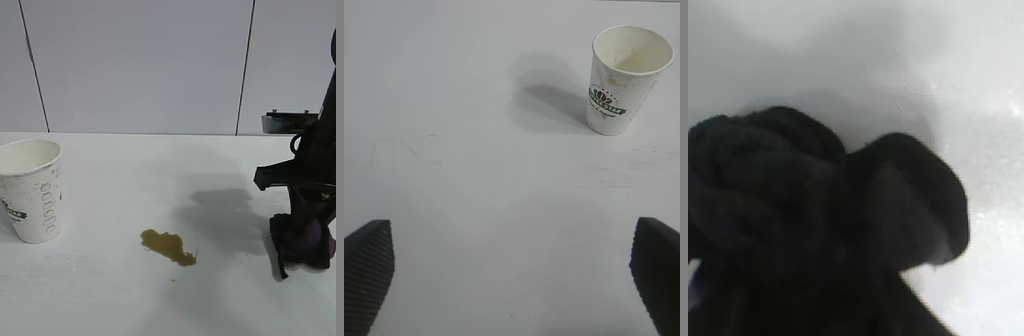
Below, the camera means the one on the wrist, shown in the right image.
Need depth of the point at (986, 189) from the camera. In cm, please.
14.8 cm
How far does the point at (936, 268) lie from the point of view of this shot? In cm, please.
15.6 cm
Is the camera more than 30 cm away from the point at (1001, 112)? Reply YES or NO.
NO
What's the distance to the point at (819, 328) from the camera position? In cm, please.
10.3 cm
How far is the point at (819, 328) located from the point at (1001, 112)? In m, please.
0.071 m
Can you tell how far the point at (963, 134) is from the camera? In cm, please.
14.3 cm
